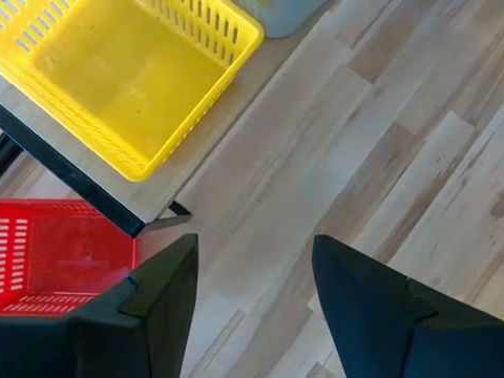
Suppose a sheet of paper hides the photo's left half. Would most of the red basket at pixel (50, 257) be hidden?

Yes

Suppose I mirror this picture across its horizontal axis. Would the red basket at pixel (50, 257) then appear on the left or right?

Left

